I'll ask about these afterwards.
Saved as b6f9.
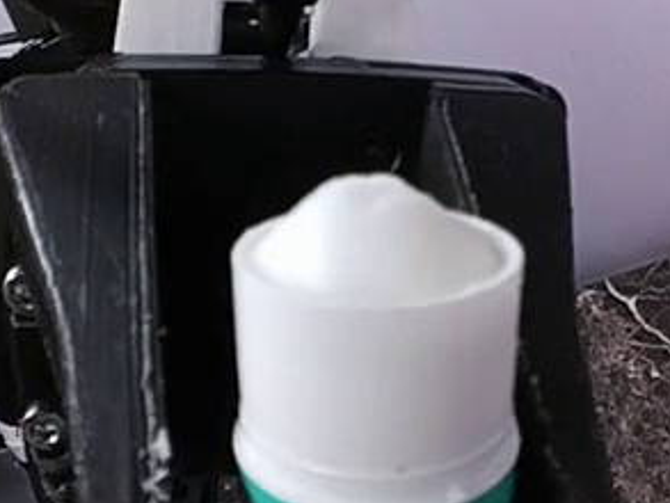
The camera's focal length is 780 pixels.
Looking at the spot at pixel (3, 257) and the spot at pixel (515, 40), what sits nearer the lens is the spot at pixel (3, 257).
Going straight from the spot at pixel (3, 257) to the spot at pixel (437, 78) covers 6.9cm.
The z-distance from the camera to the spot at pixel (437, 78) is 11.3cm.
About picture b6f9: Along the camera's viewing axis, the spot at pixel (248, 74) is 10.7cm out.
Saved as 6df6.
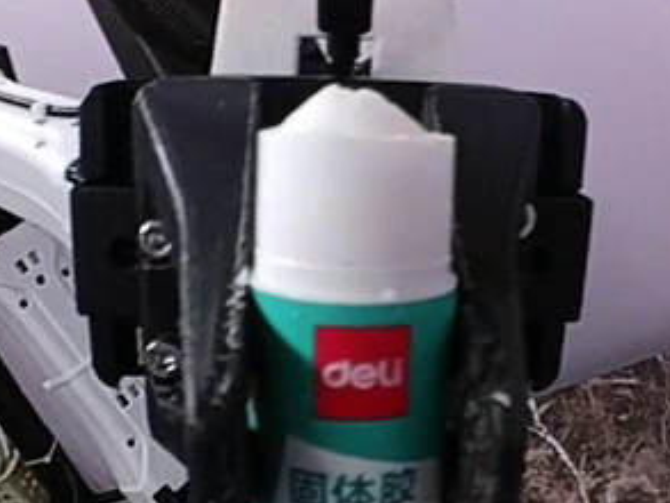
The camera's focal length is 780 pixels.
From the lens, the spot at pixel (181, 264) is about 9.1cm away.
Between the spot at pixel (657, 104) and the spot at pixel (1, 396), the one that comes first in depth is the spot at pixel (657, 104).
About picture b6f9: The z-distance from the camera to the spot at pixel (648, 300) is 60.4cm.
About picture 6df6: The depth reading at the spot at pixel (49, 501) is 77.4cm.
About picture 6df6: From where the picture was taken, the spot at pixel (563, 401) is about 63.9cm away.
